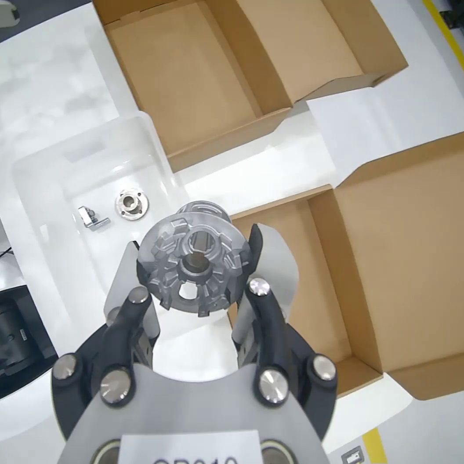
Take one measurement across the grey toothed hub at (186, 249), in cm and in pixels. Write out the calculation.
Actual size ≈ 5.7 cm
Edges: (164, 219), (228, 306)
Size in pixels = √((228 - 164)² + (306 - 219)²) = 108 px
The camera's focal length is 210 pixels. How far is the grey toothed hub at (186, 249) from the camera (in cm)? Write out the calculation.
Distance = focal length · actual size / size in pixels = 210 · 5.7 / 108 = 11.1 cm
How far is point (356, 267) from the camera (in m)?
0.32
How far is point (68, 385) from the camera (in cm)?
6.2
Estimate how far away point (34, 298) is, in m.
0.35
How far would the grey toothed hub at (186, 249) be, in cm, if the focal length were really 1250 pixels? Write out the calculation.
Distance = focal length · actual size / size in pixels = 1250 · 5.7 / 108 = 66.0 cm
